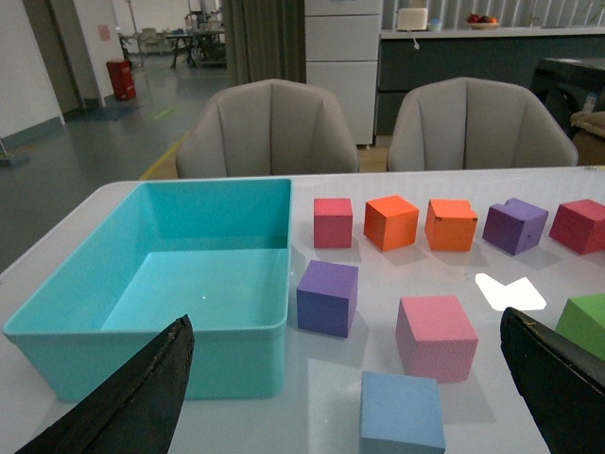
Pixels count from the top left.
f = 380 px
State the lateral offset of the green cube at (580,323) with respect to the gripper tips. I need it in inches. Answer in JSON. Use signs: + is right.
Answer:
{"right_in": 11}
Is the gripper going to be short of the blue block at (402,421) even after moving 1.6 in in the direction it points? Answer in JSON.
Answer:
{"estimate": true}
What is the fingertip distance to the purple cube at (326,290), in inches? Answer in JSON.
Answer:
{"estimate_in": 12}
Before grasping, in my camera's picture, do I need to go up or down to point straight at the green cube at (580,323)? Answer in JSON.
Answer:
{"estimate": "down"}
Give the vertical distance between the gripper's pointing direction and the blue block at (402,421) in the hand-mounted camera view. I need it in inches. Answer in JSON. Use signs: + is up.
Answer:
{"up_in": -7}
